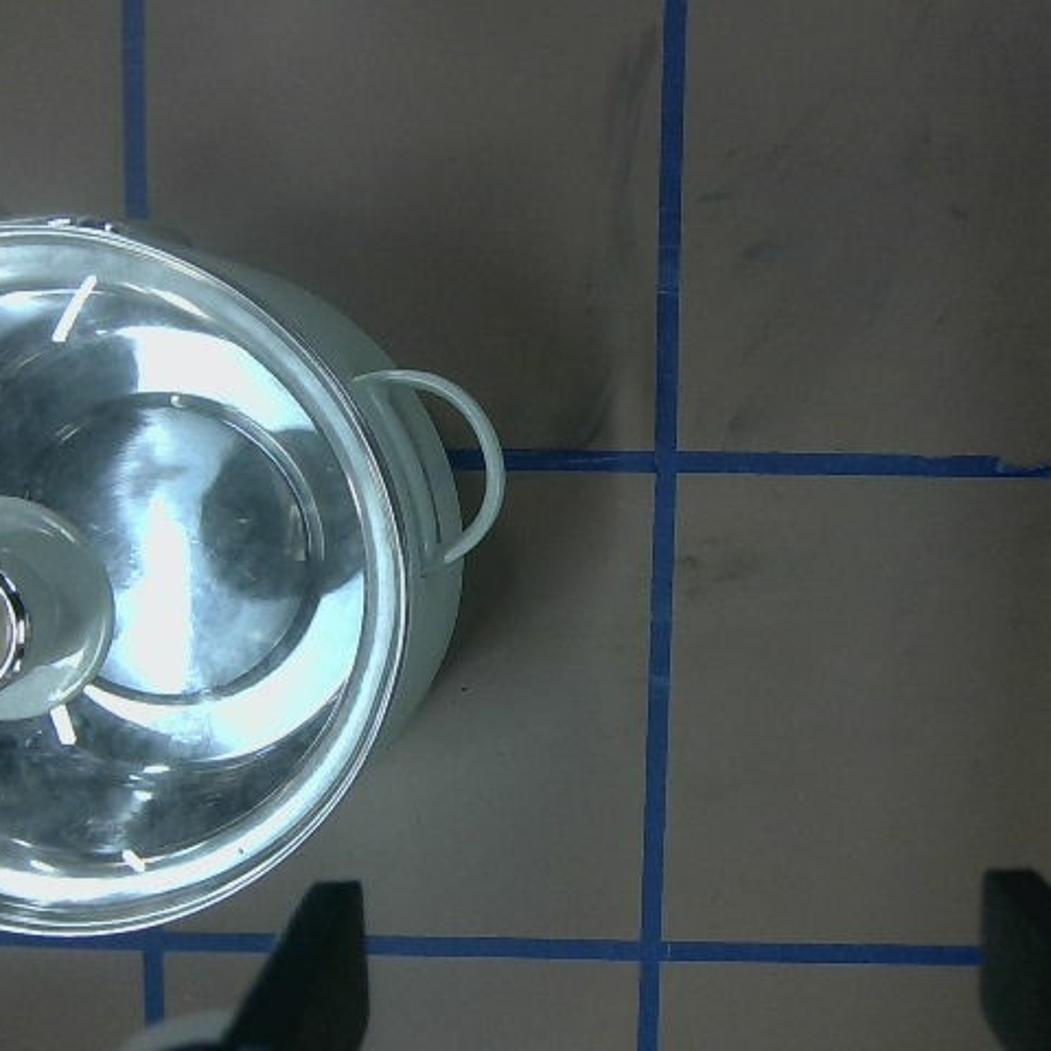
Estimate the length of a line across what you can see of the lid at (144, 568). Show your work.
Physical size ≈ 23.1 cm
Opposite edges: (144, 244), (144, 925)
Apparent size = 925 − 244 = 681 px
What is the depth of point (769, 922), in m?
0.490
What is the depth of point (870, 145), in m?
0.451
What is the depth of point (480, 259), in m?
0.458
